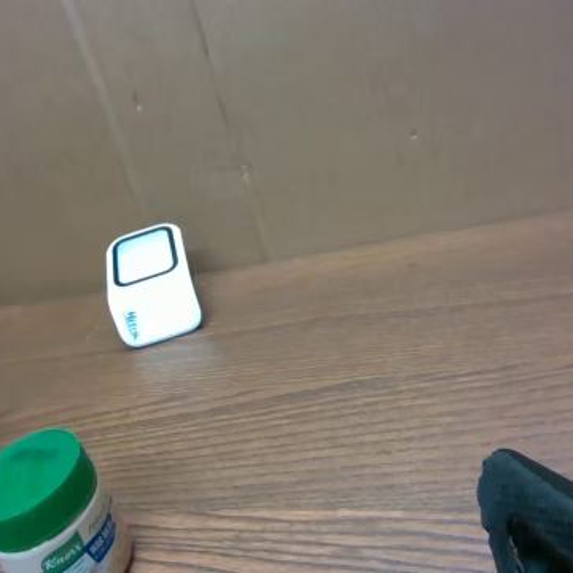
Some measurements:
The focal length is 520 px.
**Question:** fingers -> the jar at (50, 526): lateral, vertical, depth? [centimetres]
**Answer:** 9.3 cm to the left, 14.6 cm down, 11.1 cm forward

